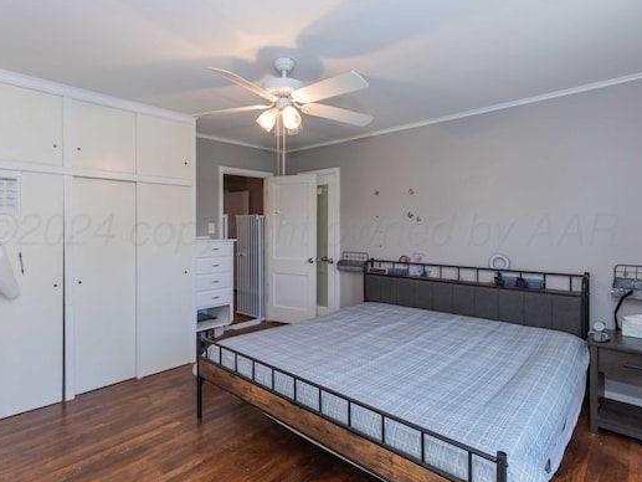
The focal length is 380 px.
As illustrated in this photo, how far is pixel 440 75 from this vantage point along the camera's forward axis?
111 inches

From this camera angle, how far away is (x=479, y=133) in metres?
3.70

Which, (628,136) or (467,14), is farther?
(628,136)

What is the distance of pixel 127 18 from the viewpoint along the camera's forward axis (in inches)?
76.9

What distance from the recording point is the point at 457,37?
2.28 metres

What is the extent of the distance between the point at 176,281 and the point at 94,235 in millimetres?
909

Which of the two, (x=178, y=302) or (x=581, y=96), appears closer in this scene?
(x=581, y=96)

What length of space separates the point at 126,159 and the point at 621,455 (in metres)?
4.26

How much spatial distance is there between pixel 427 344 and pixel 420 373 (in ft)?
1.78

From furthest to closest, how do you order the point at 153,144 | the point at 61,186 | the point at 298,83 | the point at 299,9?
the point at 153,144
the point at 61,186
the point at 298,83
the point at 299,9

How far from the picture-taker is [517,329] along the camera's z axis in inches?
123

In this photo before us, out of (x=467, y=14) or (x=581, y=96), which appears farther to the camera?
(x=581, y=96)

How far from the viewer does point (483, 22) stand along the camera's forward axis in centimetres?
212

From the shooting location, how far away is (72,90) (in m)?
2.92

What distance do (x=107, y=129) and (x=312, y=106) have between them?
196 centimetres

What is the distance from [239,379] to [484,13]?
2.56 meters

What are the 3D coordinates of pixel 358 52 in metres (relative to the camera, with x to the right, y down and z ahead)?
(0.23, -1.20, 2.39)

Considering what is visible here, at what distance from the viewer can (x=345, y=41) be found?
225cm

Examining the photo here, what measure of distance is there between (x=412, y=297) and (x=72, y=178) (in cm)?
335

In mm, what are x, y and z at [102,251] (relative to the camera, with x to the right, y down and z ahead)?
(-1924, 92, 3206)

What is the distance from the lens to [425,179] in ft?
13.4

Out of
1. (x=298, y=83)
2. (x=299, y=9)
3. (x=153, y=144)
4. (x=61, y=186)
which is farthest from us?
(x=153, y=144)

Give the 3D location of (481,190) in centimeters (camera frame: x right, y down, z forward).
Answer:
(154, -49, 372)
